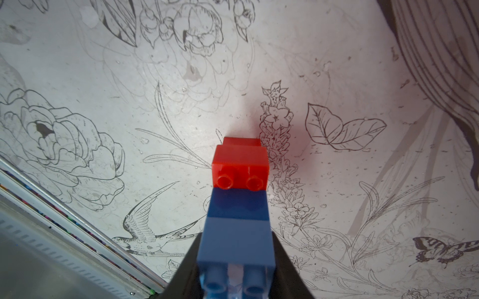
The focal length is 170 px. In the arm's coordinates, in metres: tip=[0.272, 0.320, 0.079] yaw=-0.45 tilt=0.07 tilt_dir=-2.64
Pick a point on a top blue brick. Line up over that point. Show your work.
Top blue brick: pixel (238, 203)
Going straight down, the gripper lands at: (236, 242)
Offset right in the picture ≈ 0.001 m
Offset up in the picture ≈ 0.023 m
Picture right, in the arm's axes = (cos(yaw), sin(yaw)) = (cos(-0.45), sin(-0.45)) = (0.900, -0.435)
Picture up, in the arm's axes = (-sin(yaw), cos(yaw)) = (0.435, 0.900)
Move = offset right × picture right + offset up × picture up = 0.001 × (0.900, -0.435) + 0.023 × (0.435, 0.900) = (0.011, 0.020) m
New position = tip + move = (0.272, 0.320) + (0.011, 0.020) = (0.283, 0.340) m
Length of the move = √(0.011² + 0.020²) = 0.023 m
Lined up before the move (within 0.02 m)? 0.023 ≥ 0.02, so no
